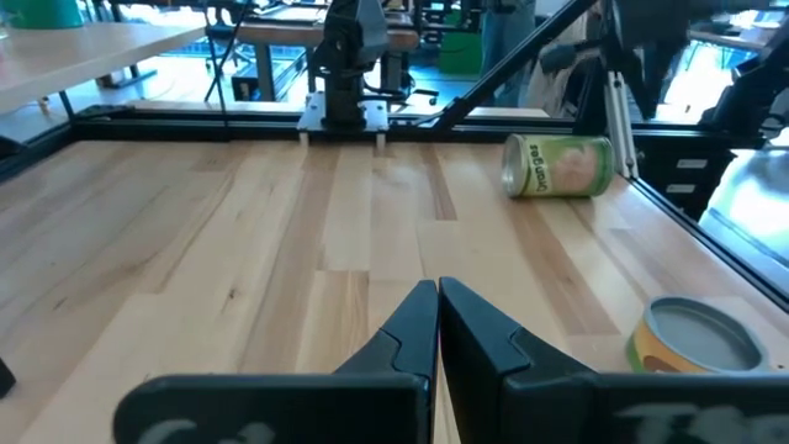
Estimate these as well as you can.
1. How long does the can @ (555, 165) measure from end to end, in centimeters?
11.5 centimetres
2. what depth is the can @ (555, 165) at
(Unit: centimeters)
41.0 centimetres
3. The can @ (555, 165): how wide, in centimeters?
6.2 centimetres
